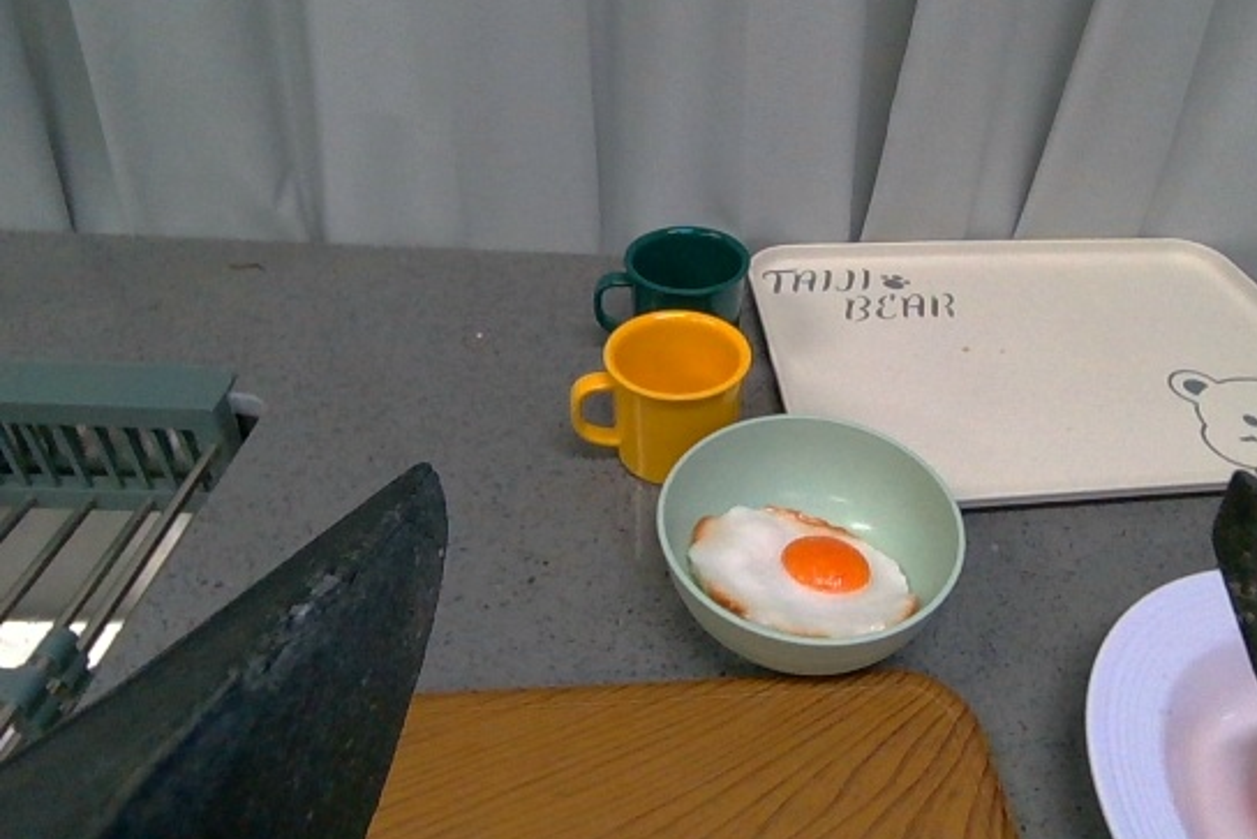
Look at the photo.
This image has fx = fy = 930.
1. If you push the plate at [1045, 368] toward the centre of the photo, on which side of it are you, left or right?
Right
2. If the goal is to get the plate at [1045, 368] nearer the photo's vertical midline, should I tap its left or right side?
Right
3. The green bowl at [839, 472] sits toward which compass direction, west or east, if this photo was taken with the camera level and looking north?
East
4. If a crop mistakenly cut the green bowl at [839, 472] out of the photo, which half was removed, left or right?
Right
